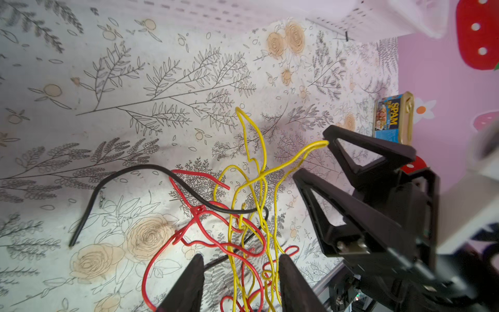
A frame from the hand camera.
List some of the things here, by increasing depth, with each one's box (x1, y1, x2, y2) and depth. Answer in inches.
1. white plastic basket: [307, 0, 449, 42], 9.1 in
2. black cable: [375, 276, 406, 303], 12.5 in
3. spam can: [373, 92, 414, 145], 13.8 in

